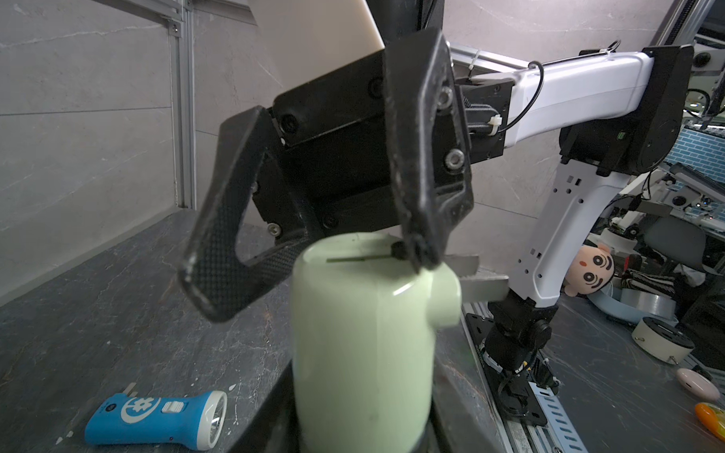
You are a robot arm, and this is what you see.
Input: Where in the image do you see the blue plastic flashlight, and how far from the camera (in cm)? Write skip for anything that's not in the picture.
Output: (157, 413), 27.7 cm
